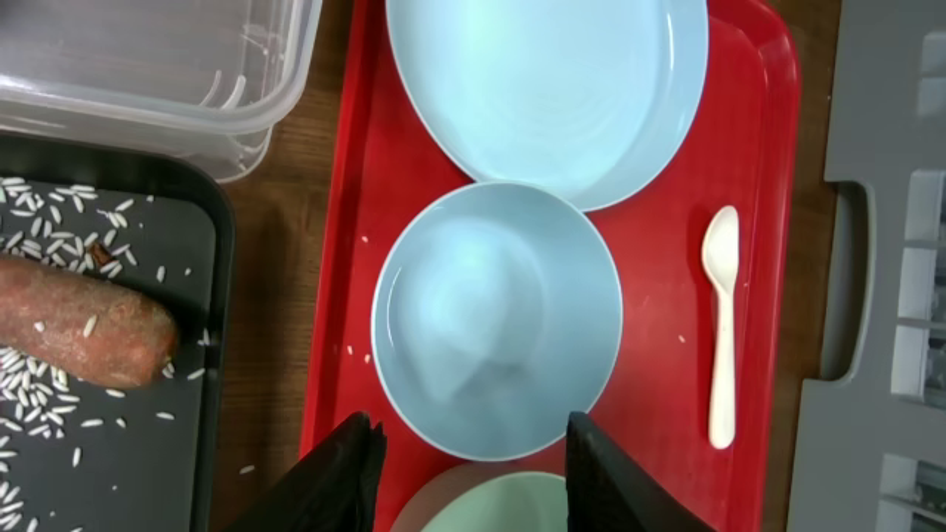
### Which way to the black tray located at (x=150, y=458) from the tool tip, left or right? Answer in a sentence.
To center on the black tray located at (x=150, y=458), the arm must translate left.

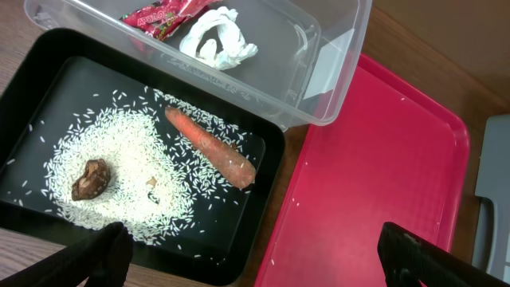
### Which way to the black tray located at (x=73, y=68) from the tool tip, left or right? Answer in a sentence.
To center on the black tray located at (x=73, y=68), the arm must translate left.

